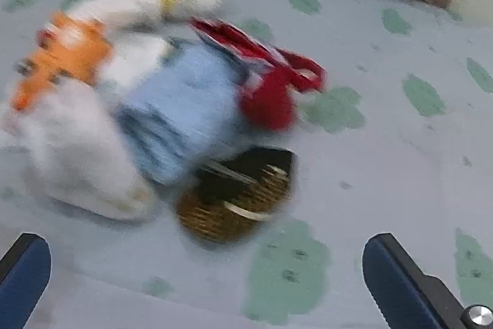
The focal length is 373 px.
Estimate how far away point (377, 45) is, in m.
0.38
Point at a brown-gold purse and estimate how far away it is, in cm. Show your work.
Location: (239, 199)
Edge pixels: (179, 221), (292, 175)
Apparent size = sqrt((292 - 179)^2 + (221 - 175)^2) = 122 px
Real size ≈ 7.0 cm
Distance from the camera = focal length * real size / apparent size = 373 * 7.0 / 122 = 21.4 cm
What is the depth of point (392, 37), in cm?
39.1
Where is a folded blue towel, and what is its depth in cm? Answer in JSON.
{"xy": [191, 111], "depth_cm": 20.1}
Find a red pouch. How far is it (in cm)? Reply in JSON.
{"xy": [269, 86], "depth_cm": 22.4}
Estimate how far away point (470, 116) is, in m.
0.30
